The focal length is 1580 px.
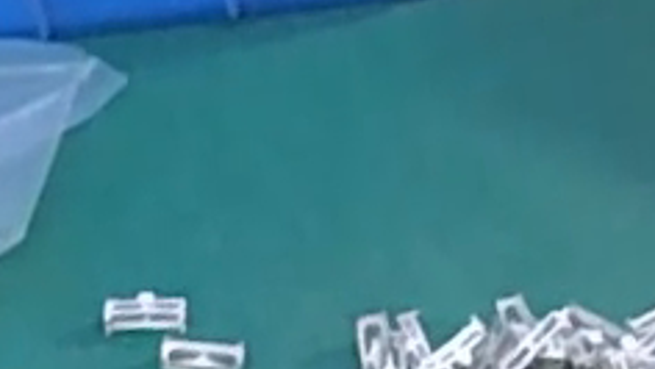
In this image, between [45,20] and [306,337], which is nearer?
[306,337]

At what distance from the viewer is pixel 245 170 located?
366 mm

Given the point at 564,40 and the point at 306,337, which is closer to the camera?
the point at 306,337

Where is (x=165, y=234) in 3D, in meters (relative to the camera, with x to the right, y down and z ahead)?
(-0.036, 0.011, 0.351)

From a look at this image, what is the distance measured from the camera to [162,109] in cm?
37.8

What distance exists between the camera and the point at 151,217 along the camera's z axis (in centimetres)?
35.4

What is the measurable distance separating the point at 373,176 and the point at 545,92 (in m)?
0.053

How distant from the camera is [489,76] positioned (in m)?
0.388

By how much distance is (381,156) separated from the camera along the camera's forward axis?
0.369 meters

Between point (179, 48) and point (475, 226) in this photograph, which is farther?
point (179, 48)

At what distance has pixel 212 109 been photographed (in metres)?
0.379

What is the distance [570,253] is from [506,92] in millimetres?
57

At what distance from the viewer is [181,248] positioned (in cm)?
34.9

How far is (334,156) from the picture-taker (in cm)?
36.9

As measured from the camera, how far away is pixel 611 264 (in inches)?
13.37

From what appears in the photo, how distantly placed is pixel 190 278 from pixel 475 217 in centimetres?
6.5

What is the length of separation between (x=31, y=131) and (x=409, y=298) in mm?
93

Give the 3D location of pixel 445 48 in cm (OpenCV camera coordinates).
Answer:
(3.0, -3.4, 39.4)

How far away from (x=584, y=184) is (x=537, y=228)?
0.81 inches

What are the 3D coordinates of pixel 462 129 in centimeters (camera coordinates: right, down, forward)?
(3.2, -1.3, 37.5)

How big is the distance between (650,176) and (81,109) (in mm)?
134
